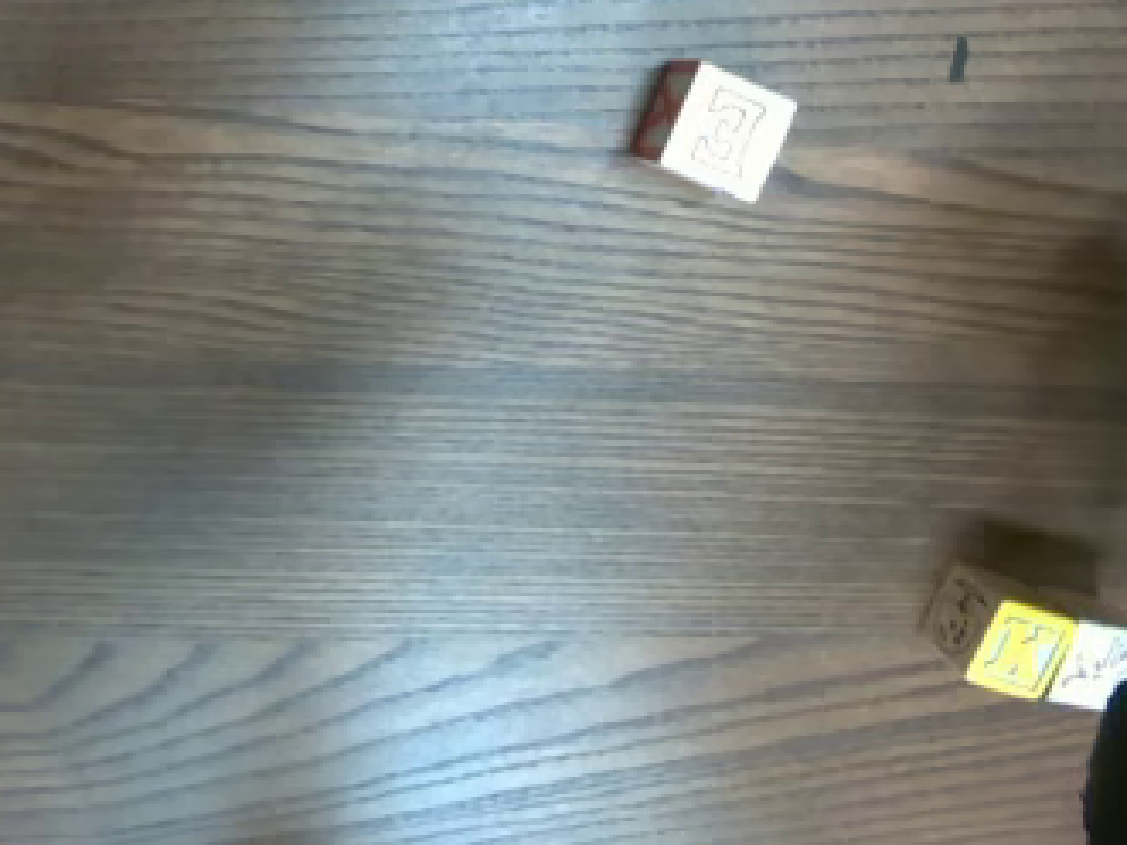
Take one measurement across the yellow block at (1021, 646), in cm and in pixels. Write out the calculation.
Actual span ≈ 3.1 cm
Endpoints: (1006, 694), (1035, 607)
Span in the image = √((1035 - 1006)² + (694 - 607)²) = 92 px
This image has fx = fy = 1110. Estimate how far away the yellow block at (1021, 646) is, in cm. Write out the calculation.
Depth = focal length × actual span / span in the image = 1110 × 3.1 / 92 = 37.4 cm
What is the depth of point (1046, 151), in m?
0.347
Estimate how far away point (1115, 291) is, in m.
0.362
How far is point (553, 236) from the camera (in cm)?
33.1
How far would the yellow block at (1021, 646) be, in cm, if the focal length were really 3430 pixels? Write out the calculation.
Depth = focal length × actual span / span in the image = 3430 × 3.1 / 92 = 115.6 cm
